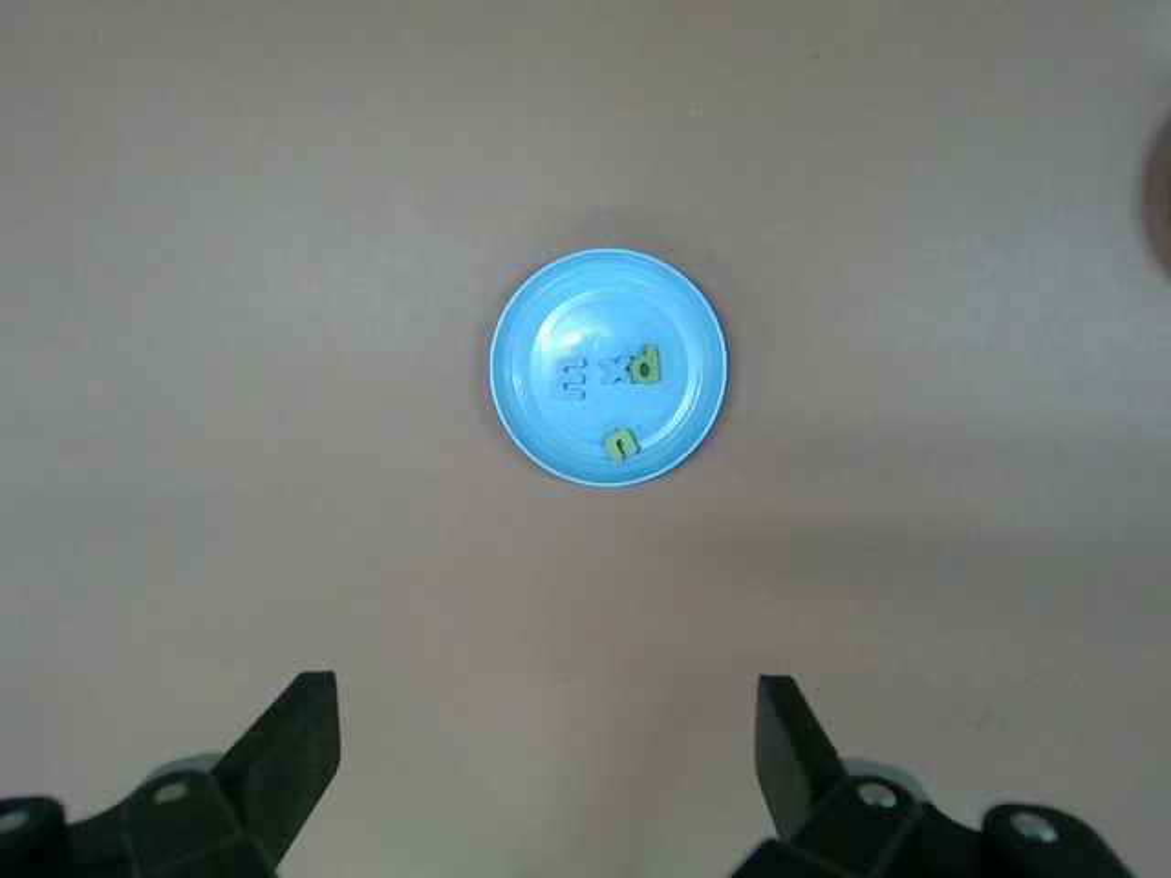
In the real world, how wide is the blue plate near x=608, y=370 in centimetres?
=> 19.8
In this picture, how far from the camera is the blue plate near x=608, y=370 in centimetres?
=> 61.4
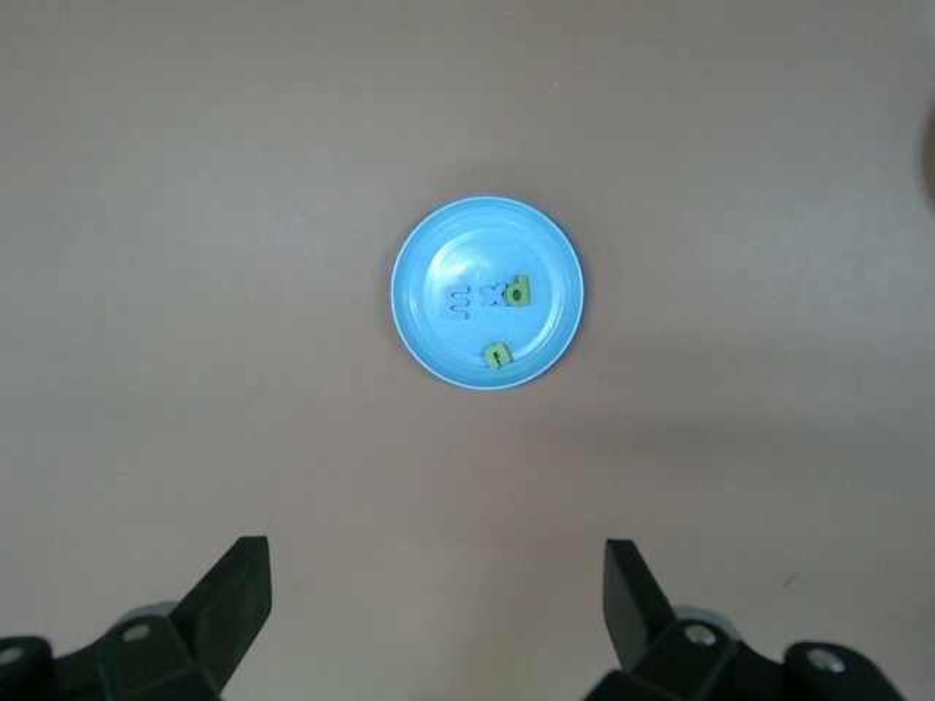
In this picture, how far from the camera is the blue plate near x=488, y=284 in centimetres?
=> 60.1
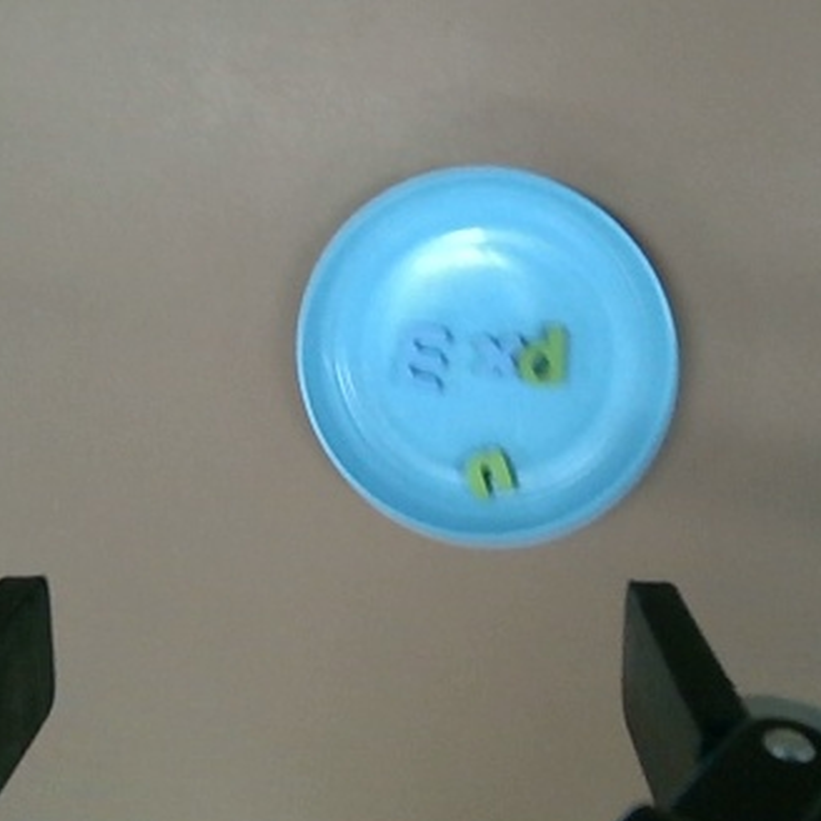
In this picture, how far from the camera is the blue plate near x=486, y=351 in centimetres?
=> 52.5
